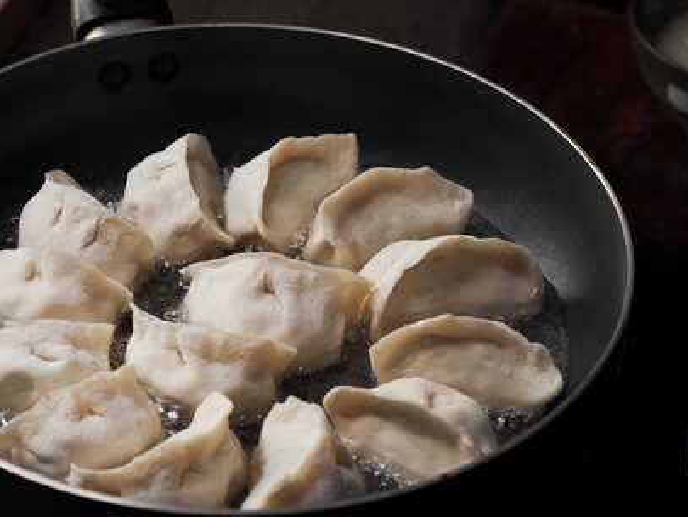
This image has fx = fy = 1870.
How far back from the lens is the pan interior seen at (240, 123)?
78.5 cm

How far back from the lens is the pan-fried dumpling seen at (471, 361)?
64.5 cm

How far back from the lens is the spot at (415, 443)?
61.2 cm

